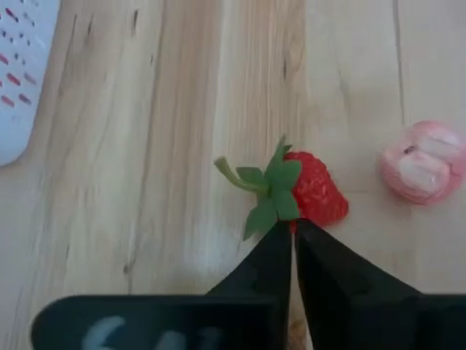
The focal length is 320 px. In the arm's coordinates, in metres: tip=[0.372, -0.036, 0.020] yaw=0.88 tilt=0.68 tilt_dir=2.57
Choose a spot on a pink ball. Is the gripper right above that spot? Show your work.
Pink ball: at (423, 162)
Going straight down, the gripper lands at: (291, 241)
Error right in the image ≈ 0.048 m
Error up in the image ≈ 0.025 m
Image right, in the arm's axes = (cos(yaw), sin(yaw)) = (cos(0.88), sin(0.88)) = (0.637, 0.771)
Image up, in the arm's axes = (-sin(yaw), cos(yaw)) = (-0.771, 0.637)
Move = error right × image right + error up × image up = 0.048 × (0.637, 0.771) + 0.025 × (-0.771, 0.637) = (0.011, 0.053) m
New position = tip + move = (0.372, -0.036) + (0.011, 0.053) = (0.383, 0.017) m
Distance to move = √(0.011² + 0.053²) = 0.054 m
Lined up (within 0.02 m)? 0.054 ≥ 0.02, so no
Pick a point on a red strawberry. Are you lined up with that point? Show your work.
Red strawberry: at (312, 189)
Going straight down, the gripper lands at: (291, 241)
Error right in the image ≈ 0.009 m
Error up in the image ≈ 0.018 m
Image right, in the arm's axes = (cos(yaw), sin(yaw)) = (cos(0.88), sin(0.88)) = (0.637, 0.771)
Image up, in the arm's axes = (-sin(yaw), cos(yaw)) = (-0.771, 0.637)
Move = error right × image right + error up × image up = 0.009 × (0.637, 0.771) + 0.018 × (-0.771, 0.637) = (-0.008, 0.018) m
New position = tip + move = (0.372, -0.036) + (-0.008, 0.018) = (0.364, -0.018) m
Distance to move = √((-0.008)² + 0.018²) = 0.01970 m
Lined up (within 0.02 m)? 0.01970 < 0.02, so yes
